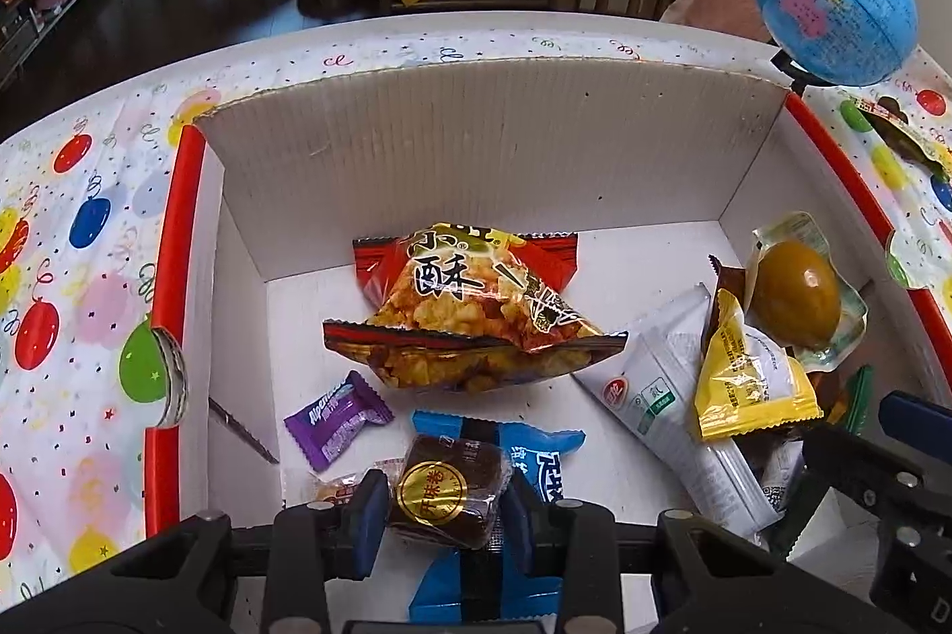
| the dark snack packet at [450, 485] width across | 2.8 centimeters |
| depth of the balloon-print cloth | 22.2 centimeters |
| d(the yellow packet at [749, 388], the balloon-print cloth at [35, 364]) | 35.0 centimeters |
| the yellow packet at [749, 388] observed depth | 15.1 centimeters |
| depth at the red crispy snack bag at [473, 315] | 16.5 centimeters |
